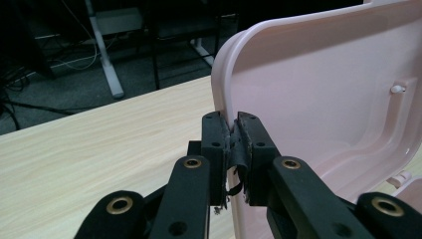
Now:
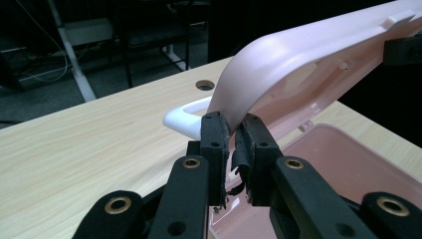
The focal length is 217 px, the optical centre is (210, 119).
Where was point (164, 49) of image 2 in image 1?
[192, 41]
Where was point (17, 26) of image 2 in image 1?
[53, 13]
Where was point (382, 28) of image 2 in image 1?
moved
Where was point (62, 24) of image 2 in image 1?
[93, 13]
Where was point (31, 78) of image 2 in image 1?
[62, 65]
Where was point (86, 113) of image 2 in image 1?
[111, 115]
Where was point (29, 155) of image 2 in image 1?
[49, 162]
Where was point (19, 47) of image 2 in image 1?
[53, 34]
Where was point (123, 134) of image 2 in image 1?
[150, 145]
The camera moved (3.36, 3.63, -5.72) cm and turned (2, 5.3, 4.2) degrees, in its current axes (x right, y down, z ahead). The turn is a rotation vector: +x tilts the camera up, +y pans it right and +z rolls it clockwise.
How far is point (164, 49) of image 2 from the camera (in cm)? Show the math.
Match in image 1: (192, 41)
Lens distortion: small
With the camera's turn undone = (192, 41) rotated by (-2, -5.3, -4.2) degrees = (166, 51)
Shift in x = 166 − 164 = 2 px, too small to triangulate
Depth ≈ 198.7 cm
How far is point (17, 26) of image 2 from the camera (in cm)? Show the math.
Match in image 1: (53, 13)
Lens distortion: small
With the camera's turn undone = (53, 13) rotated by (-2, -5.3, -4.2) degrees = (15, 28)
Shift in x = 15 − 17 = -2 px, too small to triangulate
Depth ≈ 147.5 cm
